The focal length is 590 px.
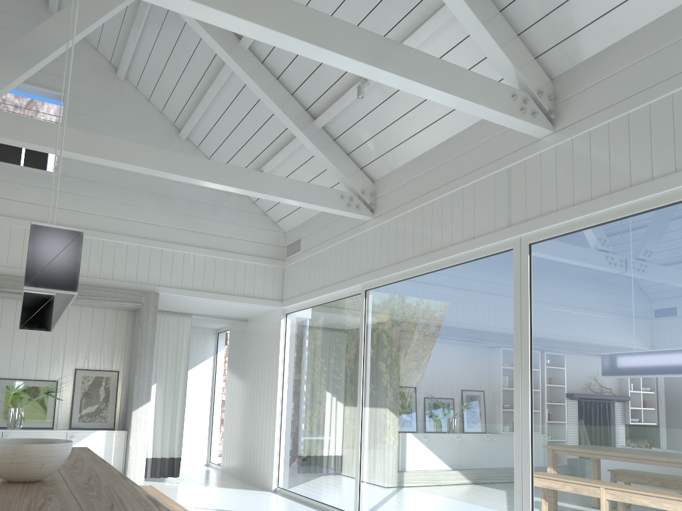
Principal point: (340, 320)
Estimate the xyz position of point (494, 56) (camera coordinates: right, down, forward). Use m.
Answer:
(1.03, -1.76, 3.94)

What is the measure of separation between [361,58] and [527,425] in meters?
2.58

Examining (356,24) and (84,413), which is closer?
(356,24)

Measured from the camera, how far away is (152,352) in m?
6.98

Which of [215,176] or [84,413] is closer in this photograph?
[215,176]

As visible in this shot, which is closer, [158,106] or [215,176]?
[215,176]

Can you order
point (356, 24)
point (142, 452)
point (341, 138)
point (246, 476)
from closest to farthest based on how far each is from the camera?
1. point (356, 24)
2. point (341, 138)
3. point (142, 452)
4. point (246, 476)

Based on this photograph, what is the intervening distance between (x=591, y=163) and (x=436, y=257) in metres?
1.58

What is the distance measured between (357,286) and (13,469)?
4.09 metres

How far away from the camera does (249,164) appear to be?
291 inches

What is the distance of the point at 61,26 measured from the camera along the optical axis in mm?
4748

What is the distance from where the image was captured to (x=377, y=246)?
5.94m

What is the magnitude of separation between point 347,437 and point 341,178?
106 inches

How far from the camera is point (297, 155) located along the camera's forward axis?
6.51m

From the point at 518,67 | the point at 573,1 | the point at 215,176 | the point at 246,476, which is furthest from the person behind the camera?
the point at 246,476

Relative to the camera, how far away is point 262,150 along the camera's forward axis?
6810 mm

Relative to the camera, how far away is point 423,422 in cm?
504

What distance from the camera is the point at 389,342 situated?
562cm

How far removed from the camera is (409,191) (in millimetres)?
5522

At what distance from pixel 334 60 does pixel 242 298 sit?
4710mm

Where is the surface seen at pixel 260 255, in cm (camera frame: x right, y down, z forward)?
(-109, -87, 787)

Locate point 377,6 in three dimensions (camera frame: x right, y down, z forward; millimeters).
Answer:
(274, -2366, 4436)

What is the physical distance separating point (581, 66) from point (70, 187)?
5.56m
